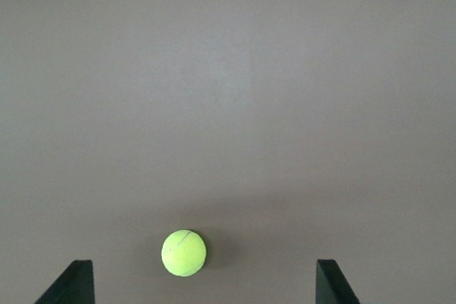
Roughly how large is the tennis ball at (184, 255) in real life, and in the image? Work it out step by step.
Physical span ≈ 6.5 cm
Endpoints: (184, 230), (184, 276)
Span in pixels = 276 − 230 = 46 px
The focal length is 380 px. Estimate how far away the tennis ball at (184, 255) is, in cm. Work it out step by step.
Distance = focal length × physical span ÷ span in pixels = 380 × 6.5 ÷ 46 = 53.7 cm
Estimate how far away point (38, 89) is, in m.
0.58
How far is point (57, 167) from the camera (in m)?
0.59
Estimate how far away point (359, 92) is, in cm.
57.9
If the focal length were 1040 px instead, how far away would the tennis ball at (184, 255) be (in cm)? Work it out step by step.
Distance = focal length × physical span ÷ span in pixels = 1040 × 6.5 ÷ 46 = 147.0 cm
